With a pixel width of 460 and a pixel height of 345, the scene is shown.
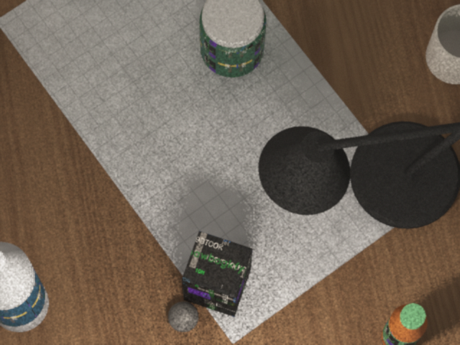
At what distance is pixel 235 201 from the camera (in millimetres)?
1944

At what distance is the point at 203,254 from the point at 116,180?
0.720 ft

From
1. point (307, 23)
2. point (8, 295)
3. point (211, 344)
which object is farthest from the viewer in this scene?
point (307, 23)

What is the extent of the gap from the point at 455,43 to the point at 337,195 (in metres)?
0.347

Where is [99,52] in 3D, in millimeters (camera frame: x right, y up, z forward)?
(-181, 166, 2003)

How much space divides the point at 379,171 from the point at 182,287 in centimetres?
31.9

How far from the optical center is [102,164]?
1.957m

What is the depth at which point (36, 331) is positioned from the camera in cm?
189.2

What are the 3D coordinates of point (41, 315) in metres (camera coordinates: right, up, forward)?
(-0.245, -0.186, 1.874)

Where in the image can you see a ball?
(183, 316)

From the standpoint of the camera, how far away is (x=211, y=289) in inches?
70.09

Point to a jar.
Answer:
(232,36)

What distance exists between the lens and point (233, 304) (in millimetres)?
1820

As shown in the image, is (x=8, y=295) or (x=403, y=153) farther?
(x=403, y=153)

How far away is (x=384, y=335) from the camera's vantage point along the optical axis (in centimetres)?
186.4

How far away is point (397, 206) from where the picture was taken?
75.79 inches

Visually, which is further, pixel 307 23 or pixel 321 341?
pixel 307 23

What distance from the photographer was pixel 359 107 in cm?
198.4

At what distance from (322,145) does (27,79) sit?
481mm
